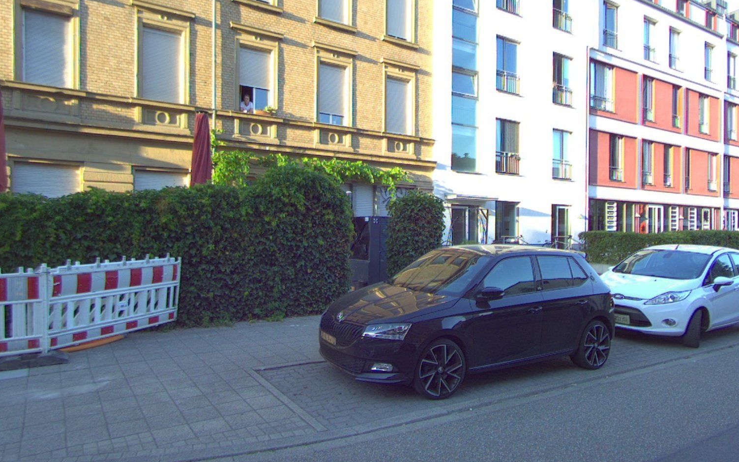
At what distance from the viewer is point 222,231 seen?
26.3ft

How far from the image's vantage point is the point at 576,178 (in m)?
25.0

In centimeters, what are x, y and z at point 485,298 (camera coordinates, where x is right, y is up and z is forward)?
(123, -70, 529)

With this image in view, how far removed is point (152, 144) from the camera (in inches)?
546

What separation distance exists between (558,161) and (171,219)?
21263 millimetres

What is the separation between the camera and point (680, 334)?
7638mm

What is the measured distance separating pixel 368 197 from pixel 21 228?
42.3 ft

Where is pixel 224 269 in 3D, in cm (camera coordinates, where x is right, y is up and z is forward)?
(-246, -63, 809)

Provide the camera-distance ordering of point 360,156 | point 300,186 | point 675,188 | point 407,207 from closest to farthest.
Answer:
point 300,186 → point 407,207 → point 360,156 → point 675,188

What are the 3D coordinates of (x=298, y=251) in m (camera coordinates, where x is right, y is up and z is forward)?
(-1.31, -0.36, 8.77)

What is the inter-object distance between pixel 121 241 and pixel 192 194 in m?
1.28

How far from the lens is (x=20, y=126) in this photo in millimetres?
12074

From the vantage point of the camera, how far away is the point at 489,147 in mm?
21532

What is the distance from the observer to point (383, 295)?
202 inches

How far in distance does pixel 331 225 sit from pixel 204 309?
2754 mm

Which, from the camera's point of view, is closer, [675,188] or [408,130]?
[408,130]

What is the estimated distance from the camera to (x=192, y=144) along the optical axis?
36.8 ft

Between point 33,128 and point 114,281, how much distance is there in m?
8.41

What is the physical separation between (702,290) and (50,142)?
48.3 ft

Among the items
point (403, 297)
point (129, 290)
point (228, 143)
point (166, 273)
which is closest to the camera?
point (403, 297)

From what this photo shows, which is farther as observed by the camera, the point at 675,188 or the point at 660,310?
the point at 675,188

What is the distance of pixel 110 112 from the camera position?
13.2m

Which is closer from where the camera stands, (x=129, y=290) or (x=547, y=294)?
(x=547, y=294)
